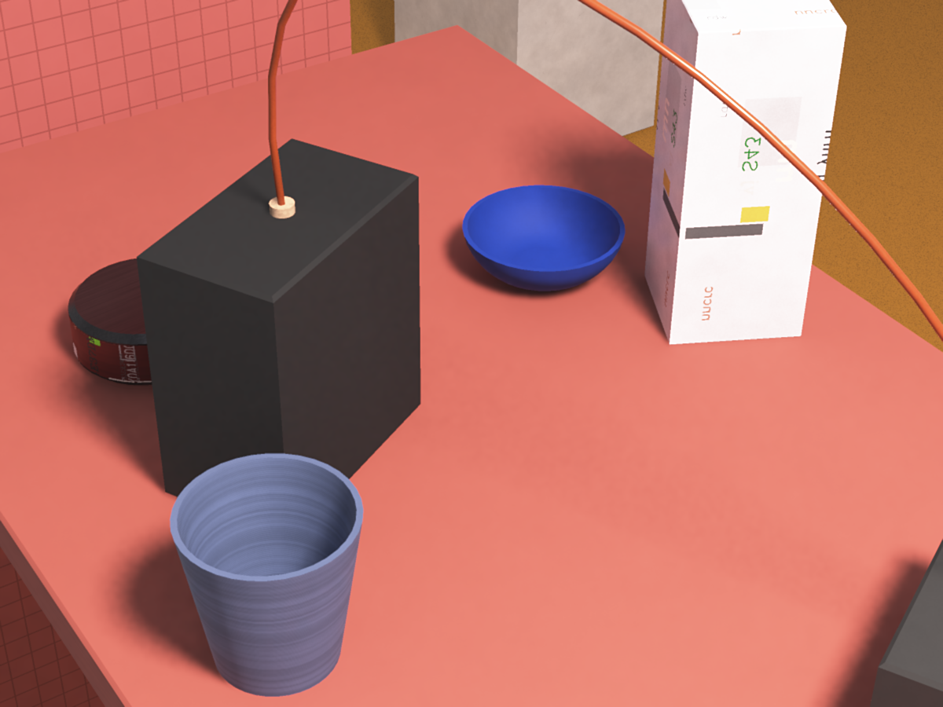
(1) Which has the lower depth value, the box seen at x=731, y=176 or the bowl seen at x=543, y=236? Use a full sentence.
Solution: Depth-wise, of the box seen at x=731, y=176 and the bowl seen at x=543, y=236, the nearer is the box.
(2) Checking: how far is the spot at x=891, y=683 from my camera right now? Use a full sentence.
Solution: The spot at x=891, y=683 has a depth from the camera of 28.6 in.
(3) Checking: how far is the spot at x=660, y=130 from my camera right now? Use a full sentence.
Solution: The spot at x=660, y=130 has a depth from the camera of 39.3 in.
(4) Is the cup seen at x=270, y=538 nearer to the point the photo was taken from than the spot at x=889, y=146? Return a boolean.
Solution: true
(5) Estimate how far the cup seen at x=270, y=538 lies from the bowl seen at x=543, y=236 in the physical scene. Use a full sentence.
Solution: The cup seen at x=270, y=538 lies at a distance from the bowl seen at x=543, y=236 of about 13.7 in.
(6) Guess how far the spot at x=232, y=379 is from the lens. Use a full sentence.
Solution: The camera's distance to the spot at x=232, y=379 comes out to 32.5 in.
